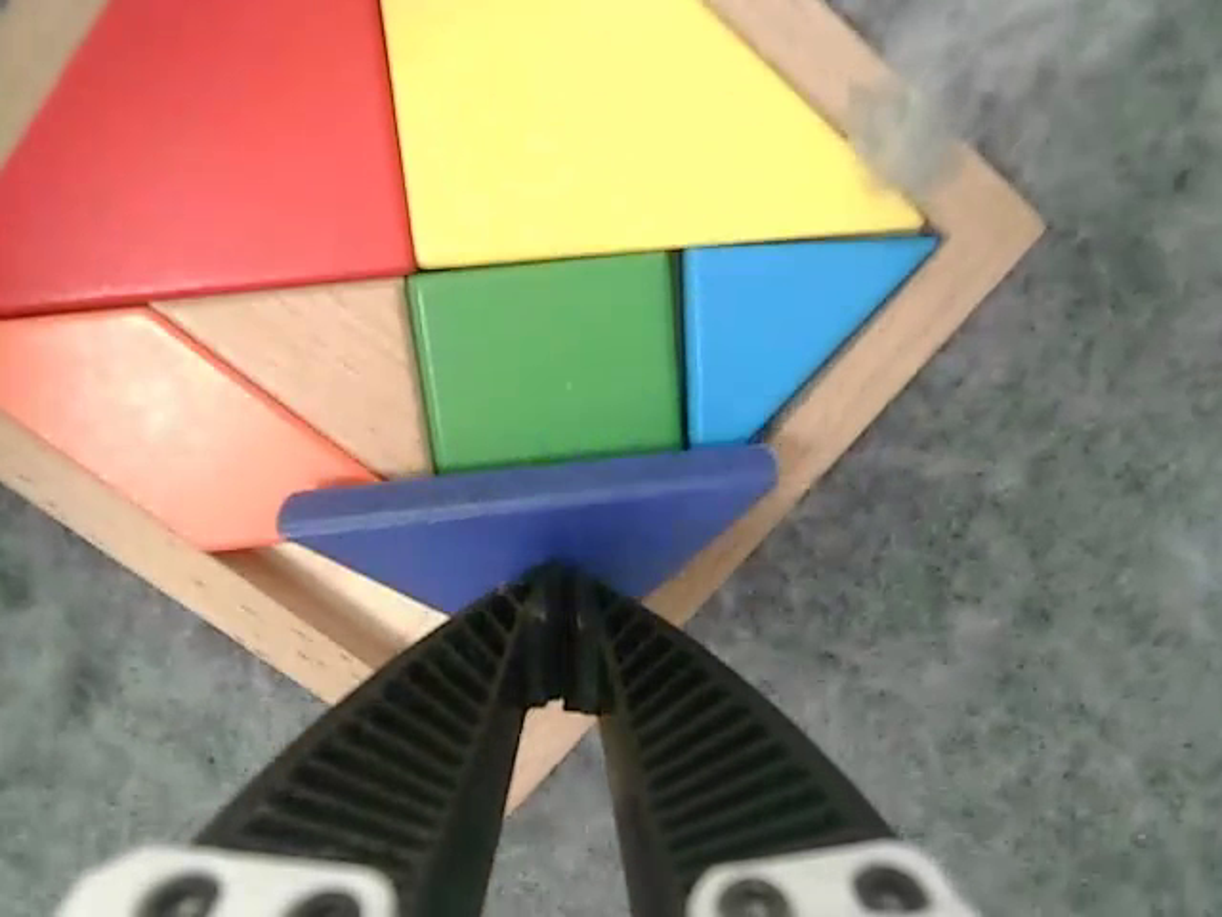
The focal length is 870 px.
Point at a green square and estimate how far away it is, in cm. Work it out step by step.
Position in the image: (548, 362)
Edge pixels: (421, 373), (676, 350)
Size in pixels = sqrt((676 - 421)^2 + (373 - 350)^2) = 256 px
Real size: about 3.6 cm
Depth = focal length * real size / size in pixels = 870 * 3.6 / 256 = 12.2 cm
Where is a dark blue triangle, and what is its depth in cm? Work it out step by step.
Position in the image: (443, 539)
Edge pixels: (330, 557), (737, 516)
Size in pixels = sqrt((737 - 330)^2 + (557 - 516)^2) = 409 px
Real size: about 5.8 cm
Depth = focal length * real size / size in pixels = 870 * 5.8 / 409 = 12.3 cm
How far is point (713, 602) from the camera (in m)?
0.14
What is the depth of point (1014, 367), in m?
0.13
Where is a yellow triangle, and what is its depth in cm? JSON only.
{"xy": [569, 125], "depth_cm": 11.4}
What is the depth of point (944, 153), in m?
0.12
